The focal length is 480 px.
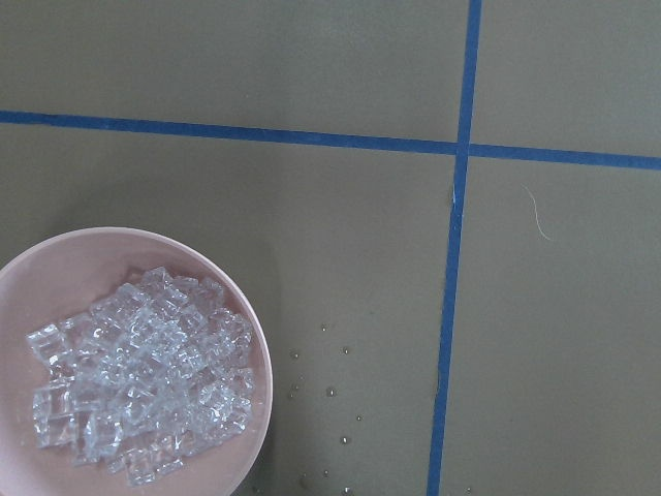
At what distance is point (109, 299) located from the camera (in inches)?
14.24

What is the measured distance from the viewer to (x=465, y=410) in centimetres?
39.8

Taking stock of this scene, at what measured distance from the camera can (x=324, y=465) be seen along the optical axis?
1.311 feet

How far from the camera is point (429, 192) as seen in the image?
0.392 meters

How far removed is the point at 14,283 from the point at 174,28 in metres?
0.229

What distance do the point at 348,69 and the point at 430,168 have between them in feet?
0.343

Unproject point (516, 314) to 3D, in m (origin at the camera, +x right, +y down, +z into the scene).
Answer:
(0.153, 0.056, 0.395)

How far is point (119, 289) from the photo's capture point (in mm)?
355

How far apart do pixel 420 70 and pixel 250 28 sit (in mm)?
142

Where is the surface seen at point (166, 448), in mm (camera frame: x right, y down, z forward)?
(-122, 150, 354)

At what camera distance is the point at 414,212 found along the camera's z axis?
39.2 cm

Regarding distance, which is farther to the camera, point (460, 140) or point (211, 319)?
point (460, 140)

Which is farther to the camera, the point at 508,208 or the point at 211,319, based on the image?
the point at 508,208

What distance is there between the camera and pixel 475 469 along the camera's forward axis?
1.311ft

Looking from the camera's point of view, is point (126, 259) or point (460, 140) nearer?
point (126, 259)

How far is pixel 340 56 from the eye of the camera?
1.272ft

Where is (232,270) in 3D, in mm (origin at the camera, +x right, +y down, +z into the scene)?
(-82, 20, 394)

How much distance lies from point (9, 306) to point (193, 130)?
0.603ft

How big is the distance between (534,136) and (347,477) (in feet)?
1.056

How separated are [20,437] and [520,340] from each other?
0.387 meters

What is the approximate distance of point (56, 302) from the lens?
355 millimetres
